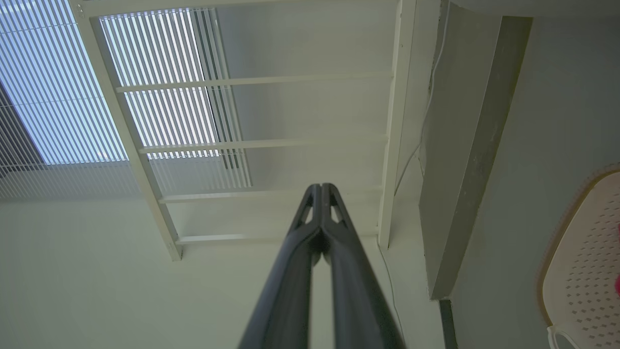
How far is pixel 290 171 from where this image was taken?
107.2 cm

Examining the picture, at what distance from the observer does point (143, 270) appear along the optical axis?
3.292 ft

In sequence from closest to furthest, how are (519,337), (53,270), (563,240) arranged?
(563,240) < (519,337) < (53,270)

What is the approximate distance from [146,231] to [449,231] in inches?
46.29

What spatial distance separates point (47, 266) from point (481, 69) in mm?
1729

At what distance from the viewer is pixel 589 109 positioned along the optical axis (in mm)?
395

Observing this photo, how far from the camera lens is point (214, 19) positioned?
2.359 ft

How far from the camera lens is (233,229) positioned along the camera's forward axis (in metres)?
1.019

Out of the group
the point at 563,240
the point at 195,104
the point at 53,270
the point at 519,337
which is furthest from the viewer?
the point at 53,270

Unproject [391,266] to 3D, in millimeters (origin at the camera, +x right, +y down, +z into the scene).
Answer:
(317, 359, 960)

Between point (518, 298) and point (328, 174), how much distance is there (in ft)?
2.346

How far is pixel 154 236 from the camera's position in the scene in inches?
41.27

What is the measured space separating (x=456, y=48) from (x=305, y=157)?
2.076 feet

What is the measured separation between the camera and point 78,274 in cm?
100.8

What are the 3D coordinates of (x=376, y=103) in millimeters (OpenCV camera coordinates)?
(256, -272, 948)

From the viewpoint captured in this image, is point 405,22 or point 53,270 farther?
point 53,270

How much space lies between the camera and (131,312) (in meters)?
0.950

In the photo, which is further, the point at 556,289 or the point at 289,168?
the point at 289,168

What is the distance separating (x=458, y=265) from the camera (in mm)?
840

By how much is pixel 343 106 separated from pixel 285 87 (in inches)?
9.14

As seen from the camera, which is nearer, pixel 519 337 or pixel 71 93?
pixel 519 337

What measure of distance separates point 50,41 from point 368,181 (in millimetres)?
1356

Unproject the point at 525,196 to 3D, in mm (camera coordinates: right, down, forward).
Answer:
(498, 51, 553)
